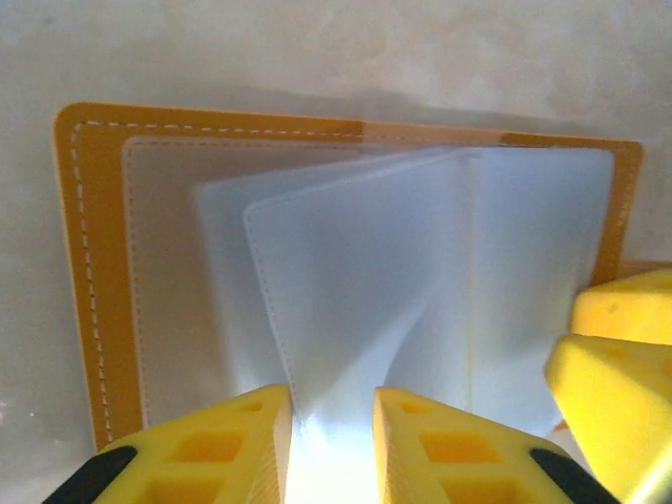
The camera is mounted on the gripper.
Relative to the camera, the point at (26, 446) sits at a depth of 8.3 cm.
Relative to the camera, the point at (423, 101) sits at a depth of 10.2 cm.
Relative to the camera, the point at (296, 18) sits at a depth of 8.6 cm.
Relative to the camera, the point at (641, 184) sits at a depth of 14.5 cm.
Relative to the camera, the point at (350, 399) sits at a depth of 10.3 cm.
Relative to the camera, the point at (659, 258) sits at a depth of 16.1 cm.
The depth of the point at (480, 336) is 11.6 cm.
